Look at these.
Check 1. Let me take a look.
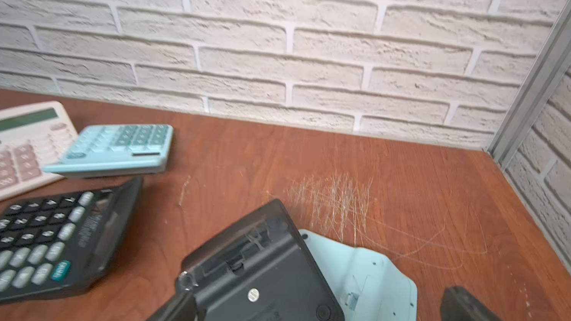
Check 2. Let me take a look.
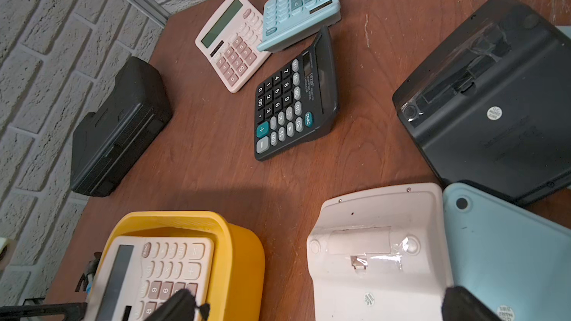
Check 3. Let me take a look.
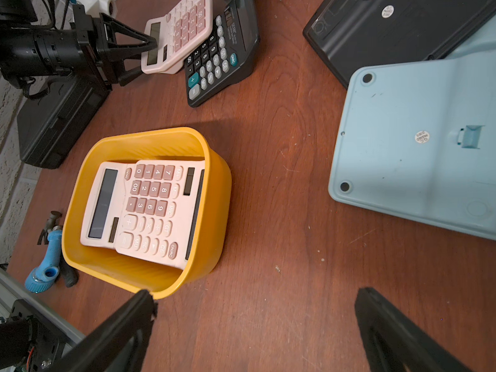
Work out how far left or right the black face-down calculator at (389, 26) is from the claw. 4.6 inches right
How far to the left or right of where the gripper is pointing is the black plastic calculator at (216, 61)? 2.3 inches left
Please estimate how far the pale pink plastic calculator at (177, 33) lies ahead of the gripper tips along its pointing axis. 13.1 inches
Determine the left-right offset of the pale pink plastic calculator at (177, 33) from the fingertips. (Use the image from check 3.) 5.0 inches left
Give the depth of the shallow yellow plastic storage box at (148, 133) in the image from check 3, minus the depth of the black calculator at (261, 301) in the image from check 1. 1.4 inches
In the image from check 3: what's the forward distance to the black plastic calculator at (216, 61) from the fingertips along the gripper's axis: 10.7 inches
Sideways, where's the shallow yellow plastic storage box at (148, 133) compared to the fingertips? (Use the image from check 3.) 5.2 inches left
